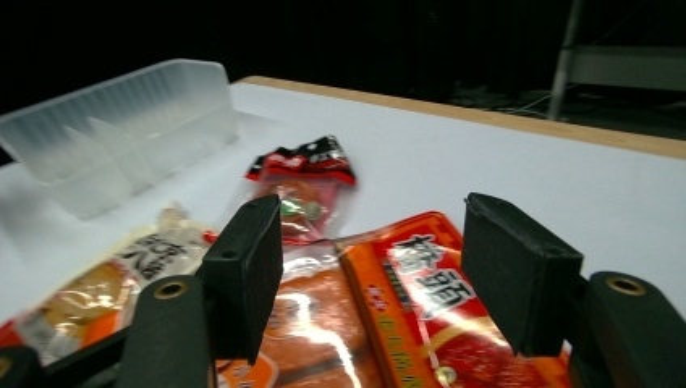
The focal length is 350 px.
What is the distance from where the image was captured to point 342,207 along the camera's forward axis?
317 millimetres

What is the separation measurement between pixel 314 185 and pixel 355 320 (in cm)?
14.9

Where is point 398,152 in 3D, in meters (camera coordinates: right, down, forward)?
(0.061, -0.045, 0.382)

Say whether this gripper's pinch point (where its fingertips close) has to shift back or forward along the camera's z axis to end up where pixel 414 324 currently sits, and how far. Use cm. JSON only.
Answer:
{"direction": "forward", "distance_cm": 8.8}

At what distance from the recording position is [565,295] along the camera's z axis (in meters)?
0.068

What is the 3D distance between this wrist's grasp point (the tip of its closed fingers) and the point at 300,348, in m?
0.113

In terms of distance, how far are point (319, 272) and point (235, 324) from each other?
0.546ft

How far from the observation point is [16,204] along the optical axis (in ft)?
1.364

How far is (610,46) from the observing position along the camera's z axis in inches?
55.72

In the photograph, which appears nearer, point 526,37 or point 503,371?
point 503,371

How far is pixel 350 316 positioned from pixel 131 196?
31.0 cm

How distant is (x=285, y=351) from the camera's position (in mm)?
188

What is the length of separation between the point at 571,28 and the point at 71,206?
5.433 feet

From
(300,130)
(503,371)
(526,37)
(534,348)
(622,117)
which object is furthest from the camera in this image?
(526,37)

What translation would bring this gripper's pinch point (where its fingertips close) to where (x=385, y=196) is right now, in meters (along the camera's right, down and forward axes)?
(0.031, -0.004, 0.211)

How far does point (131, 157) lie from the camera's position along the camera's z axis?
37.2cm

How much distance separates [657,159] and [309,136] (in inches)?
13.82

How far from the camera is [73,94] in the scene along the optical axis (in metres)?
0.437

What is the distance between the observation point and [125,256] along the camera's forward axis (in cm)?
28.1

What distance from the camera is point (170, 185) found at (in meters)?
0.399

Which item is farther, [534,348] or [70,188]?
[70,188]

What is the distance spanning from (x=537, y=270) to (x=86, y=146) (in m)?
0.530

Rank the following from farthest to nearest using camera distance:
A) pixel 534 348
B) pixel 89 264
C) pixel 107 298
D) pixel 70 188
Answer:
pixel 70 188 > pixel 89 264 > pixel 107 298 > pixel 534 348

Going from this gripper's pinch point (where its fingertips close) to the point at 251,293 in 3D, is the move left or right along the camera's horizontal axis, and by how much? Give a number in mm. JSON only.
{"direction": "left", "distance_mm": 27}

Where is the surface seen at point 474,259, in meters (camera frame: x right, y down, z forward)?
(0.035, 0.017, 0.092)

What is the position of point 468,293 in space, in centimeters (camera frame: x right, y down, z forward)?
(7.4, 5.8, 20.6)

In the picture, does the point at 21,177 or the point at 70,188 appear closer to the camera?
the point at 70,188
